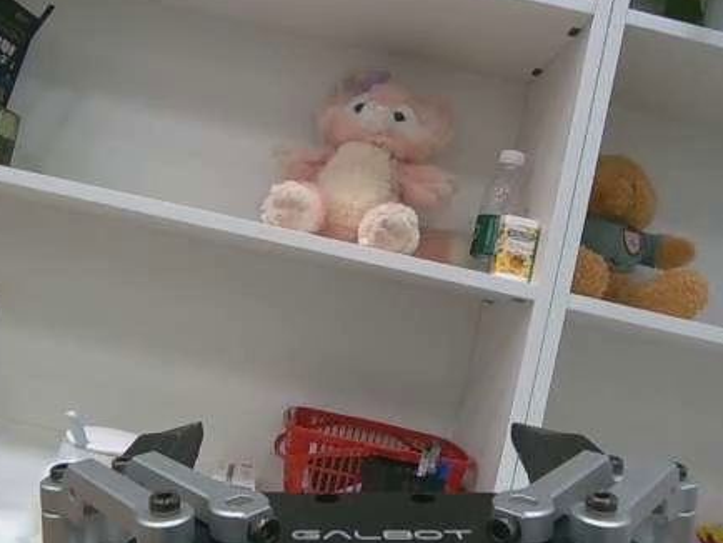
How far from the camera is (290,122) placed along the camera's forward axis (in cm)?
99.3

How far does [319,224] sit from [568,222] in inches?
11.66

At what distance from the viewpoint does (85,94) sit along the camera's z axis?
976 mm

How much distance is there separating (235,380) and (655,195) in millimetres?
707

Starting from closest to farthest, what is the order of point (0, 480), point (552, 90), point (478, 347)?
point (0, 480), point (552, 90), point (478, 347)

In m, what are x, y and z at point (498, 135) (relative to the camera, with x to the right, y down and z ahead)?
(0.211, -0.209, 1.020)

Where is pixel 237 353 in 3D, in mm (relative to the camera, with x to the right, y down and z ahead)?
(-187, 124, 971)

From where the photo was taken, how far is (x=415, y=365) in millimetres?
991

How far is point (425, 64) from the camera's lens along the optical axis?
3.332 ft

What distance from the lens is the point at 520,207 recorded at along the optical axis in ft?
2.896

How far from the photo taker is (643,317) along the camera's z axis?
773 mm

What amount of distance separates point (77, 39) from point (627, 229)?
2.829ft

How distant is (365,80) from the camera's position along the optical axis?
931 millimetres

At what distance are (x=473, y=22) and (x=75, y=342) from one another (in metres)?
0.725

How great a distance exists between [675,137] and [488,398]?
1.728 ft

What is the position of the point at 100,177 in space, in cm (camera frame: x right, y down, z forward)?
(-39.5, -14.3, 96.9)

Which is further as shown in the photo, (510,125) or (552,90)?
(510,125)

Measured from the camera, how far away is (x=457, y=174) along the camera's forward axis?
39.84 inches

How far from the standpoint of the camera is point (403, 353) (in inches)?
38.98

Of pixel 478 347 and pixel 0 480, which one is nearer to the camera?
pixel 0 480

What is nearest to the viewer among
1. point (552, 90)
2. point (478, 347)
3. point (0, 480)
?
point (0, 480)

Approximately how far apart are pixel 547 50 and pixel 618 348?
45.7 centimetres

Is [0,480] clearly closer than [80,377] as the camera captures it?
Yes
